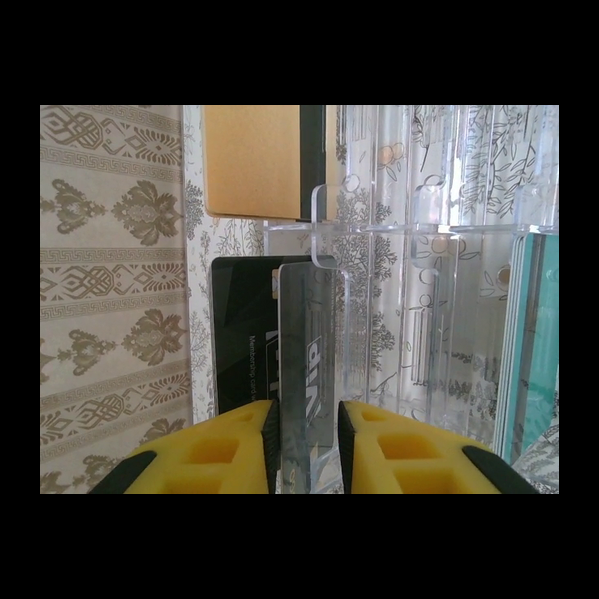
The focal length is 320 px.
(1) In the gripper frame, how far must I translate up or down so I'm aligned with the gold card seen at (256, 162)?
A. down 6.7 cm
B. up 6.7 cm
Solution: B
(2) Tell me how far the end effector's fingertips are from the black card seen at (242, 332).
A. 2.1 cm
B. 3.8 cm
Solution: B
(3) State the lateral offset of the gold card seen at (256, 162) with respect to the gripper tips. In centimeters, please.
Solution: left 1.8 cm
